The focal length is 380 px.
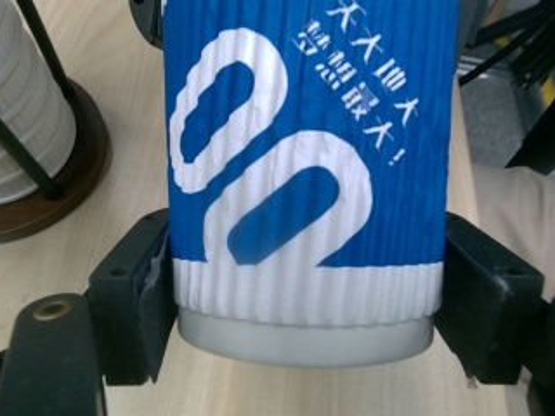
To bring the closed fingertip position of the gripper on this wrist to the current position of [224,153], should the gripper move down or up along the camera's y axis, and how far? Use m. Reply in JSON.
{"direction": "up", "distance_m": 0.017}

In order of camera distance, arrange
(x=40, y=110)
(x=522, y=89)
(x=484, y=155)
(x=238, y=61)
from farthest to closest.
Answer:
(x=522, y=89) → (x=484, y=155) → (x=40, y=110) → (x=238, y=61)

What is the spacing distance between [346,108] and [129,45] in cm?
23.4

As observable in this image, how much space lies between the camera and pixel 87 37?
9.61 inches

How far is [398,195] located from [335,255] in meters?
0.015

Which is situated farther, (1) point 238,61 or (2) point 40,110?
(2) point 40,110

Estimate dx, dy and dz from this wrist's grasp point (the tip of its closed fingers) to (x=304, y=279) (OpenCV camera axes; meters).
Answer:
(0.000, 0.005, -0.050)

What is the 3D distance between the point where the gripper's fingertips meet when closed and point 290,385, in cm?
9.2

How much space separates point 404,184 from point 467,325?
0.096ft

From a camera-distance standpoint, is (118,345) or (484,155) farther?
(484,155)

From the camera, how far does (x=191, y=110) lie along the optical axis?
0.064 metres

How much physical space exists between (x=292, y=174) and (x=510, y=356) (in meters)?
0.049

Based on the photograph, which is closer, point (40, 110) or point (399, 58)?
point (399, 58)

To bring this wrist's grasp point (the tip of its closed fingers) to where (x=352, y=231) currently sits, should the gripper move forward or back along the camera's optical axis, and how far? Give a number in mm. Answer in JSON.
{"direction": "back", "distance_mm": 49}

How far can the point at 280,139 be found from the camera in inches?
2.40

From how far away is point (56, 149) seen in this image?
0.177 meters

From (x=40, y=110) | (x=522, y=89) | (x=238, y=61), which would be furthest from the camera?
(x=522, y=89)

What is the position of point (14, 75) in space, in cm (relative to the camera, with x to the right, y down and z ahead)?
(-10.1, -5.1, 13.9)

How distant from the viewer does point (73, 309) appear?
64 millimetres

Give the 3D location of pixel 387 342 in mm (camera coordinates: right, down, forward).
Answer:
(19, 24, 67)

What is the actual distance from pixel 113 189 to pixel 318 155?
167 millimetres

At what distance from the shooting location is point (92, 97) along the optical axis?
0.732ft

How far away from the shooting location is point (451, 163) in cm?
24.1

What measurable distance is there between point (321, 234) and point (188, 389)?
0.133m

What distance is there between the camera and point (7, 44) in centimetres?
13.3

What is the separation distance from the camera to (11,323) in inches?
6.41

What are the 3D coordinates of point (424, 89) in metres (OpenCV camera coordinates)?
(0.025, -0.020, 0.065)
